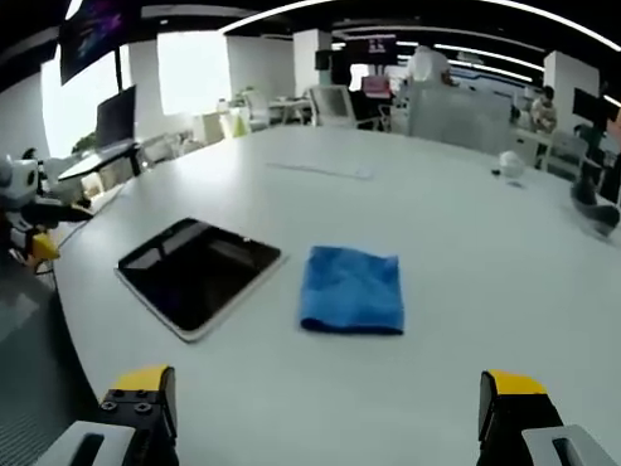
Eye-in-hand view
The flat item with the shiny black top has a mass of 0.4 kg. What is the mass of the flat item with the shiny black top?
Its mass is 0.4 kg.
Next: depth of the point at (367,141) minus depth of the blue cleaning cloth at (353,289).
25.9 inches
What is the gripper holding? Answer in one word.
Nothing
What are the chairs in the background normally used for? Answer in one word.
Sitting
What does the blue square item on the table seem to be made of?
It seems to be made of soft fabric.
